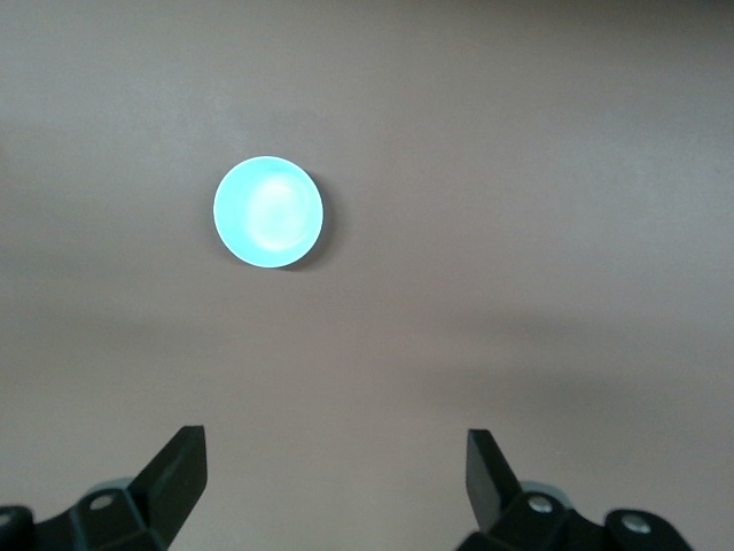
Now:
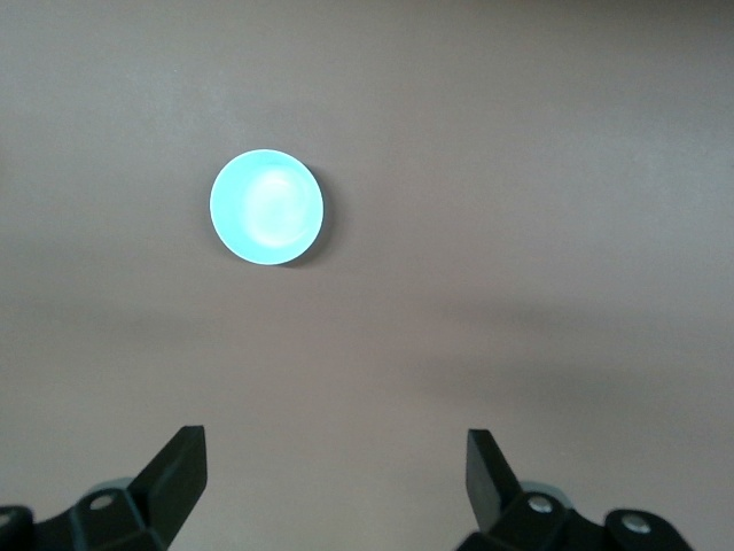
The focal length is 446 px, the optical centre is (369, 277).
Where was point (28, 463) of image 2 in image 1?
[31, 465]
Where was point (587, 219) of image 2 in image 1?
[579, 223]
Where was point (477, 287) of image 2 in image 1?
[473, 289]
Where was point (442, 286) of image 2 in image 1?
[438, 288]
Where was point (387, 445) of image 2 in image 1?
[386, 446]
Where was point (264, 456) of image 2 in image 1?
[264, 457]
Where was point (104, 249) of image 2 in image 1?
[110, 253]
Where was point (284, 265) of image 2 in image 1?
[285, 268]
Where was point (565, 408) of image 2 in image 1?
[561, 408]
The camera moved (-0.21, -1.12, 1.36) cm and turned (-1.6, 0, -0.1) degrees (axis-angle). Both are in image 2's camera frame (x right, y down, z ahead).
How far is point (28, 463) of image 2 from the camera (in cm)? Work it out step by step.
Match in image 1: (31, 465)
Lens distortion: small
Corrected for the turn = (31, 465) rotated by (1.6, 0, 0.1) degrees = (34, 450)
Parallax in y = 450 - 463 = -13 px
Pixels from centre = 450 - 277 = 173 px
Depth = (focal length * move down - pixels from centre * move ahead) / parallax = (446 * (-1.12) - 173 * 1.36) / (-13) = (-499.52 - 235.28) / (-13) = -734.8 / (-13) = 56.5 cm
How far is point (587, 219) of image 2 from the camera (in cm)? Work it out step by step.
Match in image 1: (579, 223)
Lens distortion: small
Corrected for the turn = (579, 223) rotated by (1.6, 0, 0.1) degrees = (580, 211)
Parallax in y = 211 - 219 = -8 px, too small to triangulate
Depth by eye ≈ 50.0 cm
